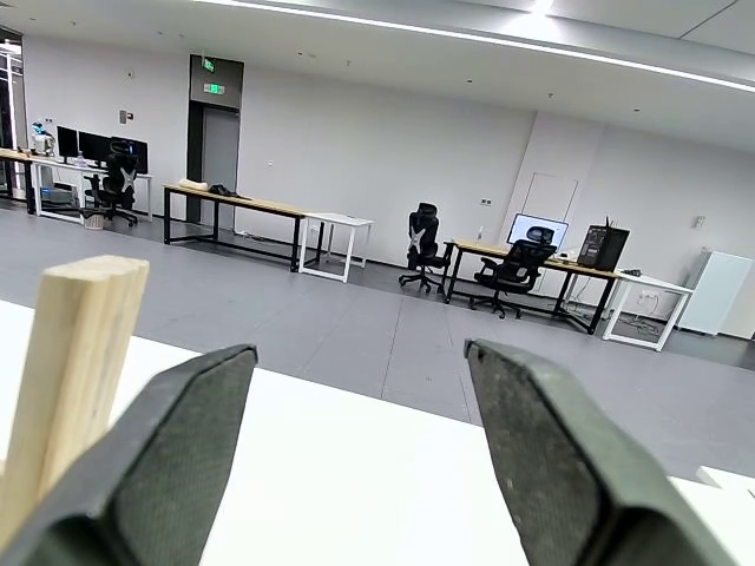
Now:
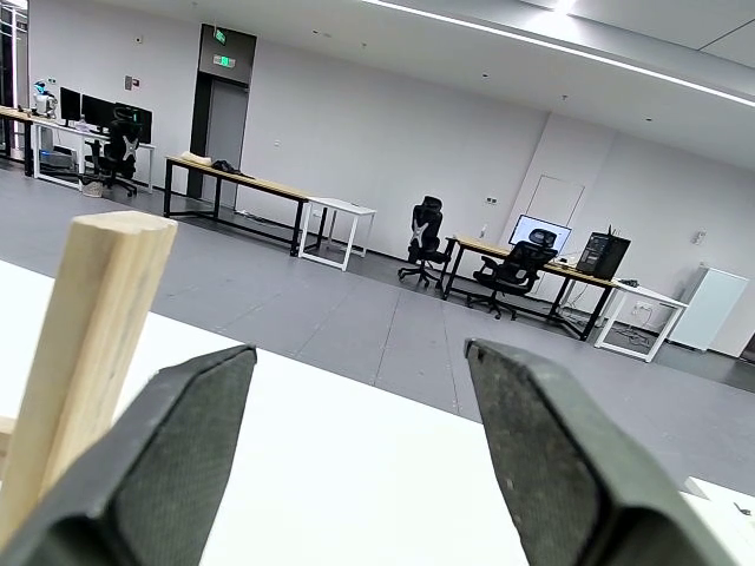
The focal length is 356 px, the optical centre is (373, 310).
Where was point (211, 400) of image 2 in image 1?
on the gripper
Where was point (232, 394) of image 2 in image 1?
on the gripper
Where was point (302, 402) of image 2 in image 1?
[305, 418]
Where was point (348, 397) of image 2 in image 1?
[350, 410]
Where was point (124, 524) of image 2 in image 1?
on the gripper
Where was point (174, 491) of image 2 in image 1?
on the gripper
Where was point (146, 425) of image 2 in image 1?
on the gripper
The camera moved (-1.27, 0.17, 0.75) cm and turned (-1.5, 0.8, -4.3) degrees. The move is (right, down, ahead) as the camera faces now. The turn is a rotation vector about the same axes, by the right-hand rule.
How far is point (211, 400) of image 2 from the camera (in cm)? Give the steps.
Match in image 1: it moves with the camera, so can't triangulate
Depth by eye ≈ 7.6 cm
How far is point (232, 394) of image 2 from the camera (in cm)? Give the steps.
Match in image 1: it moves with the camera, so can't triangulate
Depth by eye ≈ 8.9 cm
